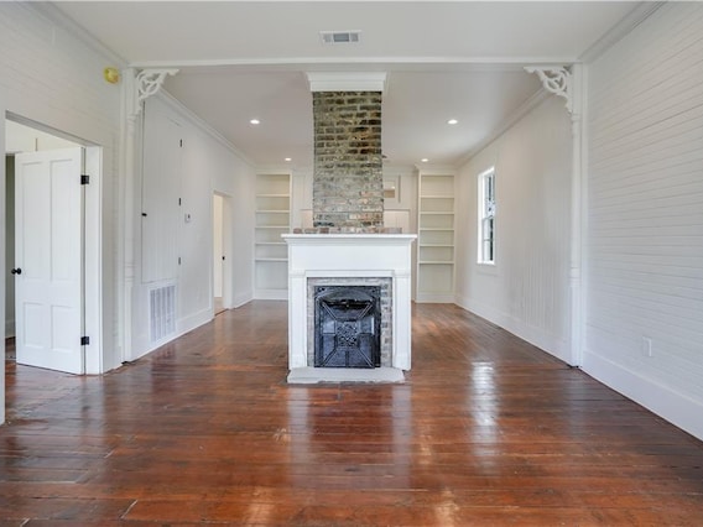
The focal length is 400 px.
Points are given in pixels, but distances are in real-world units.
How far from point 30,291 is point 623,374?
17.4 feet

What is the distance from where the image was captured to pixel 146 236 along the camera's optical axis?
4.37 m

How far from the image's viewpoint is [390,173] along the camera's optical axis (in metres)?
8.85

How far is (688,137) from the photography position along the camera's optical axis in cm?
266

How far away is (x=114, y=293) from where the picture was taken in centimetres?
380

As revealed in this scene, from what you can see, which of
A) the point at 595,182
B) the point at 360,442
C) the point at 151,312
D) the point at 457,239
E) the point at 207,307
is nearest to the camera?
the point at 360,442

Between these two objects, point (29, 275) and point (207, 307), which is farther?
point (207, 307)

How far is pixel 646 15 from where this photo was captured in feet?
9.75

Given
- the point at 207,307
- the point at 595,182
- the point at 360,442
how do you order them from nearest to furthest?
the point at 360,442, the point at 595,182, the point at 207,307

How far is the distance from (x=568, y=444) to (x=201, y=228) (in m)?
5.23

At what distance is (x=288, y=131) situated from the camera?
20.0 ft

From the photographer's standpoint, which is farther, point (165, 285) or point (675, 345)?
point (165, 285)

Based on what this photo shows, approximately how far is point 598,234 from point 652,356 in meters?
1.19

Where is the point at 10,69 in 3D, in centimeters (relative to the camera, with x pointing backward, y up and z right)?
(-267, 132, -232)

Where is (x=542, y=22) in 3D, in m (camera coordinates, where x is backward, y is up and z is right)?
(-3.17, 1.90, 1.51)

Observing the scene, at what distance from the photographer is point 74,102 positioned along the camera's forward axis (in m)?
3.28

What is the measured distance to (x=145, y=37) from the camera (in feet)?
11.1

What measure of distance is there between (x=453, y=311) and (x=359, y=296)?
13.6 feet

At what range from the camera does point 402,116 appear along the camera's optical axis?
5426mm

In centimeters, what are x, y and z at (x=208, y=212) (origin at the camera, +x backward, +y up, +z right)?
(-620, 81, -224)

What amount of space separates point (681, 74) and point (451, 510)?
123 inches

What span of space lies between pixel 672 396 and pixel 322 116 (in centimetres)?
369
